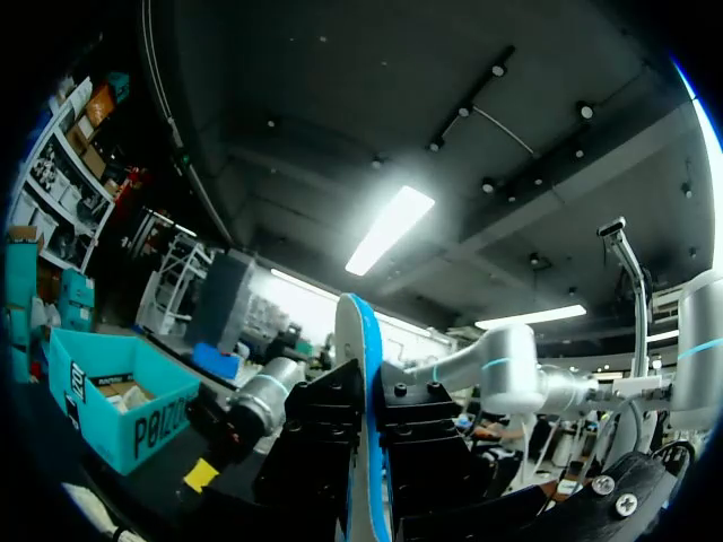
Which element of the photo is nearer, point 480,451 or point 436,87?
point 436,87

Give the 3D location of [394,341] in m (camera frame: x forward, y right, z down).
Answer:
(4.668, 0.519, 1.272)

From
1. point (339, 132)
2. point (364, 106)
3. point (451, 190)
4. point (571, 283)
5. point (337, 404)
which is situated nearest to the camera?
point (337, 404)

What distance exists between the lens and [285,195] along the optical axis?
3.06 m

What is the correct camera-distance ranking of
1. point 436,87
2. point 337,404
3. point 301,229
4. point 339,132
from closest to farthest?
point 337,404, point 436,87, point 339,132, point 301,229

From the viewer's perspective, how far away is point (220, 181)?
2685mm

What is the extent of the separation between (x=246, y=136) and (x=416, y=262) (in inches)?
108.84

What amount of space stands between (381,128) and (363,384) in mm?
2136

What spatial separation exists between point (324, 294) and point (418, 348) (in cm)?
224.2

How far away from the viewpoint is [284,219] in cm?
370.2

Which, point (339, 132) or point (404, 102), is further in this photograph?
point (339, 132)

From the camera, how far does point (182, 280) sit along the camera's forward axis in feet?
10.19

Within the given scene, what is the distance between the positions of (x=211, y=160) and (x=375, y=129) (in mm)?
2119

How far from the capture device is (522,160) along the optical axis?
1.50 meters

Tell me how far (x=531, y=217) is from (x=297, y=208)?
9.672ft

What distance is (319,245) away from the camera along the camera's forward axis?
13.673 ft

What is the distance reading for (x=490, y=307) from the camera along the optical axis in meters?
4.00

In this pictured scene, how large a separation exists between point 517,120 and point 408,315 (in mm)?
4046

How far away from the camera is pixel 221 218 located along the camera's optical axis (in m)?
3.50

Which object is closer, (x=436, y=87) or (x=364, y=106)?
(x=436, y=87)

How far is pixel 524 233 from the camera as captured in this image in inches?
86.90

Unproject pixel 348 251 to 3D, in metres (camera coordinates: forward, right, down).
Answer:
(3.967, -0.340, -0.450)

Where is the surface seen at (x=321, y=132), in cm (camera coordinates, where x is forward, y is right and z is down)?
(196.0, -45.7, -139.9)
